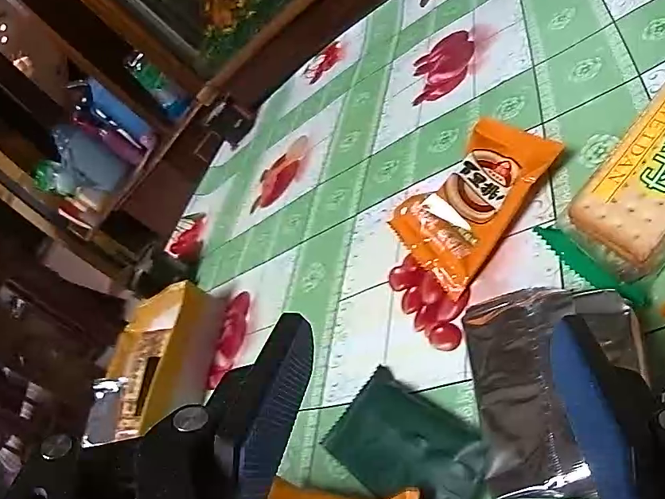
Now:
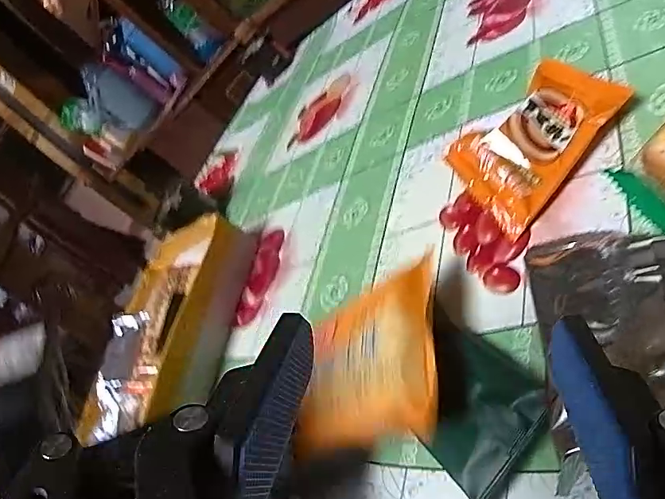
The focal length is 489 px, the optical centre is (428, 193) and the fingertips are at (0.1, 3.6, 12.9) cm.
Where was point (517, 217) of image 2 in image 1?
[457, 277]
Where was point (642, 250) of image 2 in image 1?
[564, 306]
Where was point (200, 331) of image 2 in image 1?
[172, 397]
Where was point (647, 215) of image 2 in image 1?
[576, 269]
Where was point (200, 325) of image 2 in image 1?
[172, 392]
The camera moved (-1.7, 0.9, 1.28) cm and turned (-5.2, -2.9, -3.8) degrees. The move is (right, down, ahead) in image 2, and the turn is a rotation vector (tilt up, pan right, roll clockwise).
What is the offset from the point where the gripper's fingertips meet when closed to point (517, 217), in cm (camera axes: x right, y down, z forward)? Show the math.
In image 1: (457, 277)
Lens distortion: small
Without the rotation = (457, 277) rotated by (5.2, 2.9, 3.8) degrees = (477, 235)
Shift in x = 477 − 517 = -40 px
Pixels from centre = 477 − 428 = 49 px
Depth = (focal length × move right − pixels from centre × move ahead) ÷ shift = (489 × (-1.7) − 49 × 1.28) ÷ (-40) = (-831.3 − 62.72) ÷ (-40) = -894.02 ÷ (-40) = 22.4 cm
Right of the camera = (x − centre x) × depth ÷ focal length = (517 − 428) × 22.4 ÷ 489 = 4.1 cm
Down from the camera = (y − centre y) × depth ÷ focal length = (217 − 193) × 22.4 ÷ 489 = 1.1 cm
Offset = (right, down, depth) − fingertips = (4.1, 1.1, 22.4) − (0.1, 3.6, 12.9) = (4.0, -2.5, 9.5) cm
Would closing now pinch that exact spot? no
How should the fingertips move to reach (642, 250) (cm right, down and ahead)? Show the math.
In image 1: (564, 306)
Lens distortion: too large to triangulate
Estimated depth ≈ 14.8 cm
Right of the camera ≈ 7.0 cm
Down from the camera ≈ 1.8 cm
Offset = (right, down, depth) − fingertips = (7.0, 1.8, 14.8) − (0.1, 3.6, 12.9) = (6.9, -1.8, 1.9) cm
Would closing now pinch that exact spot? no
